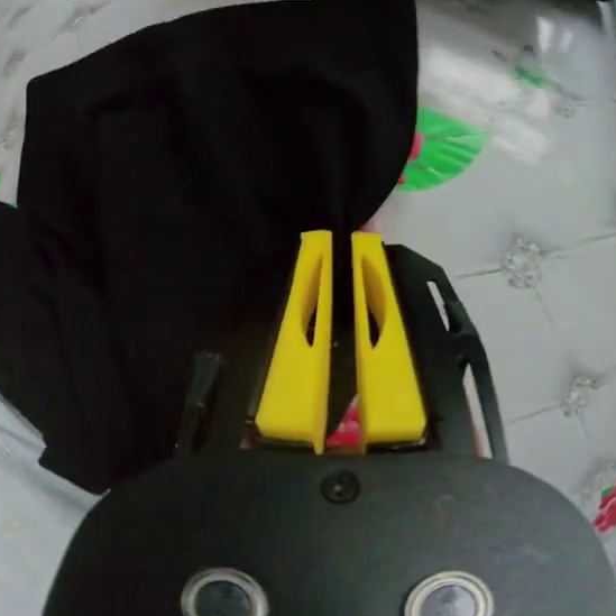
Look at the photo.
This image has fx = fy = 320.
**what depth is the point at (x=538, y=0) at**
approximately 15.2 centimetres

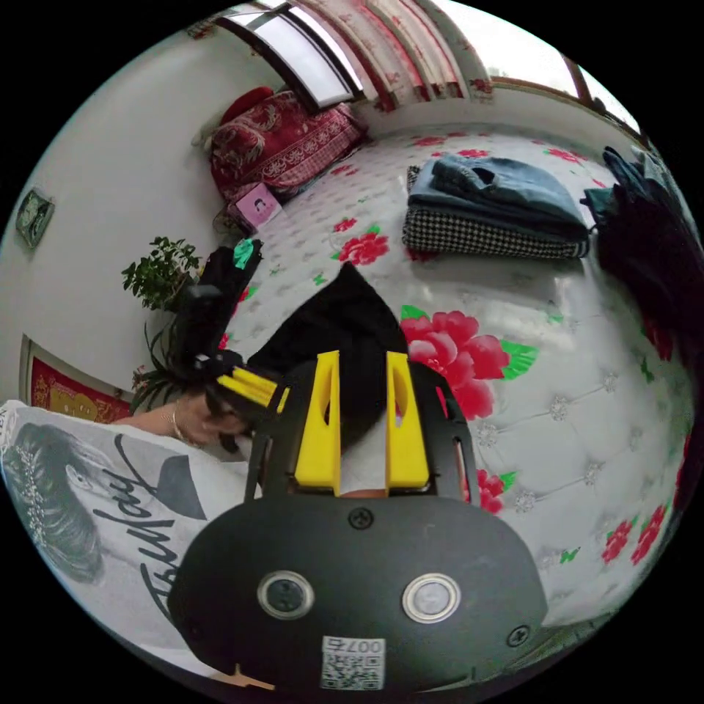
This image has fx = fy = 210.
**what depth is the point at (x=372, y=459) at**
approximately 30.1 centimetres

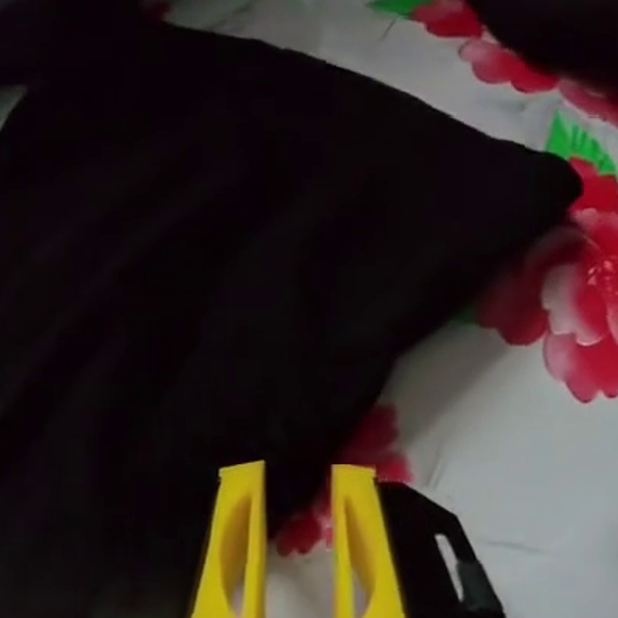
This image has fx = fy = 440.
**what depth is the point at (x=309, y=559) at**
approximately 17.4 centimetres

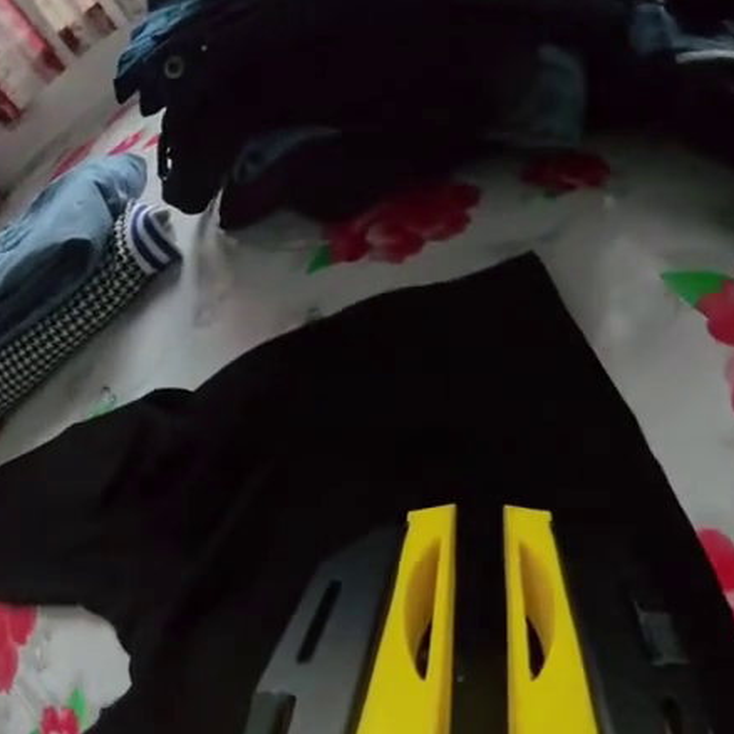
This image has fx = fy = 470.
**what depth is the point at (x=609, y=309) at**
approximately 33.3 centimetres

